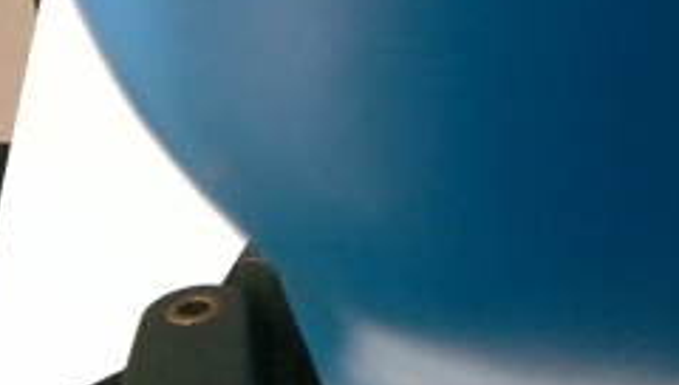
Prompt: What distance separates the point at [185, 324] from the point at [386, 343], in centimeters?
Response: approx. 3.2 cm

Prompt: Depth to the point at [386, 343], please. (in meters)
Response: approx. 0.060 m

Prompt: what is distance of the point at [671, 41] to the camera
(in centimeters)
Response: approx. 3.3 cm

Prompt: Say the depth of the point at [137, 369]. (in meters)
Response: approx. 0.074 m

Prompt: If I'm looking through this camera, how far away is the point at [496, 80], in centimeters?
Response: approx. 3.7 cm

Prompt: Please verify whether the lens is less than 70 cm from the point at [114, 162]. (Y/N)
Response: Y

